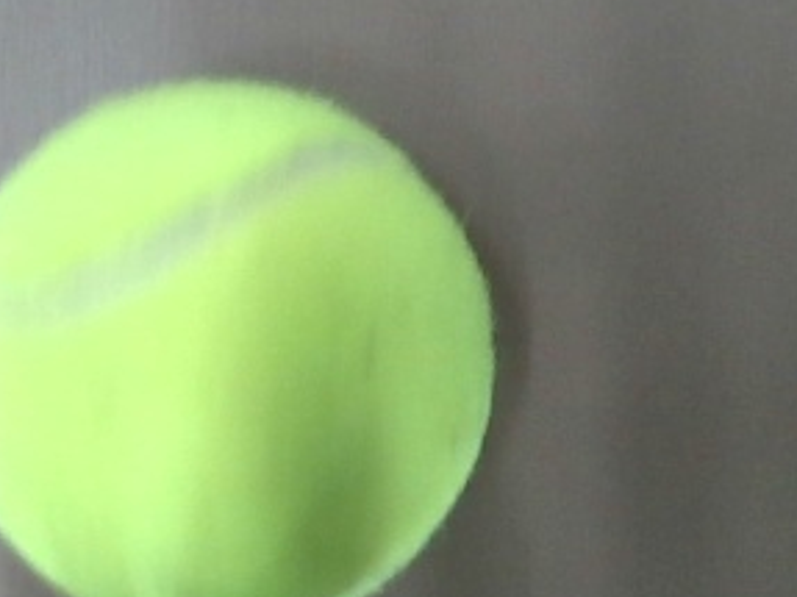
To grasp the tennis ball, what opening width is needed? Measure in cm.
about 7.5 centimeters
How far from the camera would you say the tennis ball is? Measure in cm.
about 12.8 centimeters
